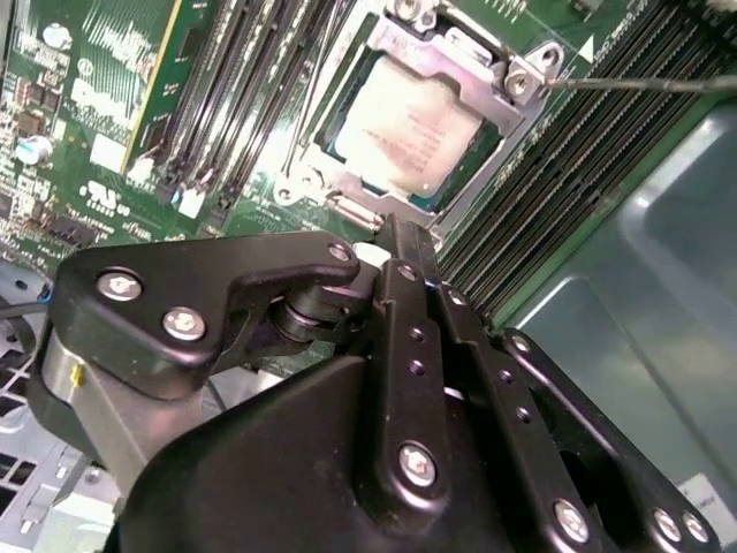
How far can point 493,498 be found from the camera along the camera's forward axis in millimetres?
72

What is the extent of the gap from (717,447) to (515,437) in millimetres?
80

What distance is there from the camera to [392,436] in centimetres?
6.4

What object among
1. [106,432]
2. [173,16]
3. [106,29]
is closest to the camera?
[106,432]

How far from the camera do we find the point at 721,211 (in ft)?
0.489

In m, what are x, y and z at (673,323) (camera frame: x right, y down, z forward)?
(0.098, 0.016, 0.144)

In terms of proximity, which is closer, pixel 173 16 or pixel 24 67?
pixel 173 16

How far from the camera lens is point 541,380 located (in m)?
0.108

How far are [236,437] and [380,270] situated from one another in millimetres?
68

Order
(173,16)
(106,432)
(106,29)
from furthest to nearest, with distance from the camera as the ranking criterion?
(106,29), (173,16), (106,432)

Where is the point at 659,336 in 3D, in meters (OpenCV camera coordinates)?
(0.095, 0.020, 0.146)

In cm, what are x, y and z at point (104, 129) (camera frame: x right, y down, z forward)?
(-10.0, -5.5, 17.3)

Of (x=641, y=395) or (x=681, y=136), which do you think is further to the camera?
(x=681, y=136)

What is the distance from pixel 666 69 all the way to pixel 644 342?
94mm

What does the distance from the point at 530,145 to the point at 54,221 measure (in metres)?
0.196

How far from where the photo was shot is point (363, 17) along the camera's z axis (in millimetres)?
151

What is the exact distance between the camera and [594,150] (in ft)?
0.569

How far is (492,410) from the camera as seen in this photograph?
83 millimetres

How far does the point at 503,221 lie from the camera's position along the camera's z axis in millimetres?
189

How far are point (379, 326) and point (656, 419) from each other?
0.322 feet

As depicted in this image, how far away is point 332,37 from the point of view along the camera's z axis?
0.504ft

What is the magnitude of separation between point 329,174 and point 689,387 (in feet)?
0.446

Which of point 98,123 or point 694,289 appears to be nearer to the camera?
point 694,289
